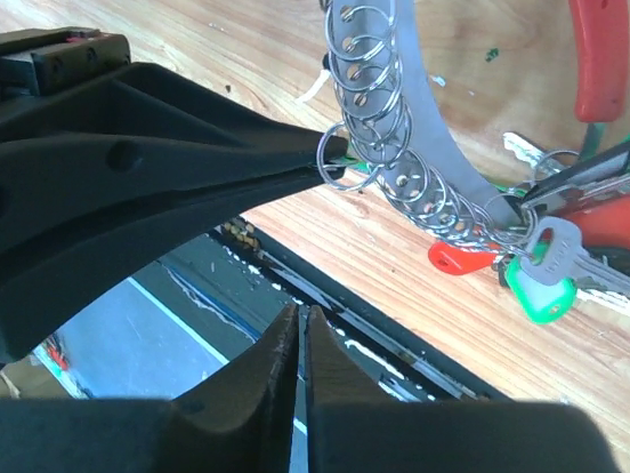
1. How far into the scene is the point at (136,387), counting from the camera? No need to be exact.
64 centimetres
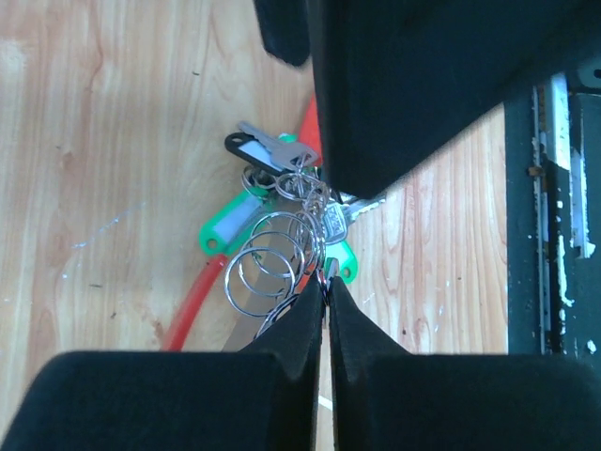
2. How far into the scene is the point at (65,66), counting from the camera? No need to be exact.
24 centimetres
